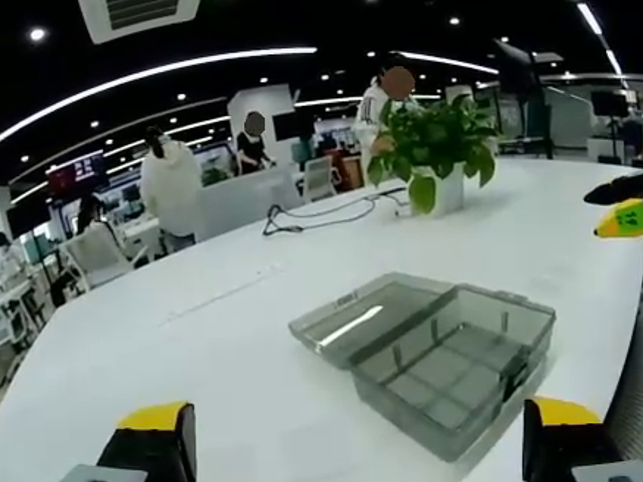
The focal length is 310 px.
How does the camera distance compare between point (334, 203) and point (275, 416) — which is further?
point (334, 203)

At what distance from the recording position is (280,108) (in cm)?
539.1

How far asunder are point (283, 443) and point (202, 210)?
108.4 cm

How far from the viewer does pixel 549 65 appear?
3523 millimetres

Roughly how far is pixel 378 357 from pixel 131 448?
22.5cm

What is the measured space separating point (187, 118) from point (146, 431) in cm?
609.4

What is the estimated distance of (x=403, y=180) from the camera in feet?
2.37

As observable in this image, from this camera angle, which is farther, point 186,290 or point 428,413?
point 186,290

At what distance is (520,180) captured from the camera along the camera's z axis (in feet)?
3.26

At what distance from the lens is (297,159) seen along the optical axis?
389.4 cm

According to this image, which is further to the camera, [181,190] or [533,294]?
[181,190]

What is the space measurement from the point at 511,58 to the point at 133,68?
4004 mm

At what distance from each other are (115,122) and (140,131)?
0.60 meters

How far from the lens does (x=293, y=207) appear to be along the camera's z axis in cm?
134.0

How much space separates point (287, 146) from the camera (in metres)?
4.08

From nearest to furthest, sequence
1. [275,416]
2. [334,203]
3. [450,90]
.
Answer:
[275,416]
[334,203]
[450,90]

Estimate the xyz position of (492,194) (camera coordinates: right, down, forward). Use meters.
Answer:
(0.512, -0.151, 0.835)

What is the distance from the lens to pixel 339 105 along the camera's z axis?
551.7cm

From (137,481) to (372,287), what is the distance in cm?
35.9

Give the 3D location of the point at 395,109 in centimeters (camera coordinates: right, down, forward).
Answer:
(18.5, -35.1, 75.3)

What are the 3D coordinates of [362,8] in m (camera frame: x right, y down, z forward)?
(0.435, -3.136, 3.269)

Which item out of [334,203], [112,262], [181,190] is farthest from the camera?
[181,190]

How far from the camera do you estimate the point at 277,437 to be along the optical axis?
22.2cm
